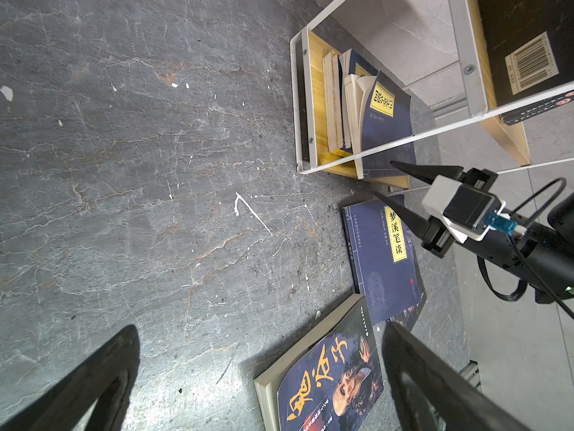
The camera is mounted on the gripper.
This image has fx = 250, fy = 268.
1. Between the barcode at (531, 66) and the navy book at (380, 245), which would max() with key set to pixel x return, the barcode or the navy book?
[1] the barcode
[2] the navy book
1
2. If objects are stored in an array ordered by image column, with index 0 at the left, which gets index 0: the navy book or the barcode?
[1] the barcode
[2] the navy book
2
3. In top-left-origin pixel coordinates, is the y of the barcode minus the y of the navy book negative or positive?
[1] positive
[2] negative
2
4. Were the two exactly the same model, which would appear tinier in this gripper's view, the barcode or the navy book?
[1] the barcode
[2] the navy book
2
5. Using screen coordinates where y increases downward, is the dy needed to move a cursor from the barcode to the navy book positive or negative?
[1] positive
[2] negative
1
